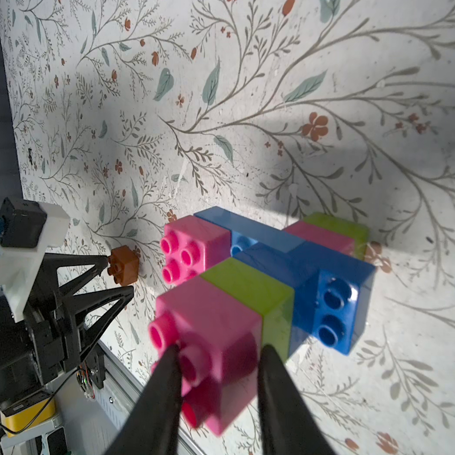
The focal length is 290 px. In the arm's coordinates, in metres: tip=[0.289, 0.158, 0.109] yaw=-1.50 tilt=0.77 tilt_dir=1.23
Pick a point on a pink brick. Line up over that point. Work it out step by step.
Pink brick: pixel (217, 322)
Where the gripper would land: (226, 360)
Gap right in the picture ~ 0.000 m
Gap up in the picture ~ 0.015 m
Picture right, in the arm's axes = (cos(yaw), sin(yaw)) = (cos(-1.50), sin(-1.50)) = (0.071, -0.997)
Picture up, in the arm's axes = (-sin(yaw), cos(yaw)) = (0.997, 0.071)
Move = gap right * picture right + gap up * picture up = 0.000 * (0.071, -0.997) + 0.015 * (0.997, 0.071) = (0.015, 0.001) m
New position = tip + move = (0.289, 0.158) + (0.015, 0.001) = (0.304, 0.159) m
Distance to move = sqrt(0.015**2 + 0.001**2) = 0.015 m
Lined up already (within 0.02 m)? 0.015 < 0.02, so yes
